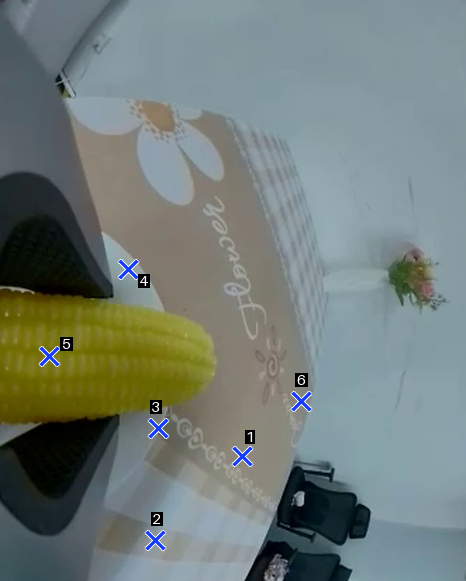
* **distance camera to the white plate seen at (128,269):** 12.8 cm.
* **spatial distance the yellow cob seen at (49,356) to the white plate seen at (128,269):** 9.2 cm.
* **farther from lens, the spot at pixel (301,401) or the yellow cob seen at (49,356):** The spot at pixel (301,401).
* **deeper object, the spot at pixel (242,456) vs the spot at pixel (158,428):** The spot at pixel (242,456).
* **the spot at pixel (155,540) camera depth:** 8.2 cm.
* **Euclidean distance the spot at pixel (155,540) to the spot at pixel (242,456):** 13.3 cm.
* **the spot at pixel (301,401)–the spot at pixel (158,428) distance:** 37.7 cm.
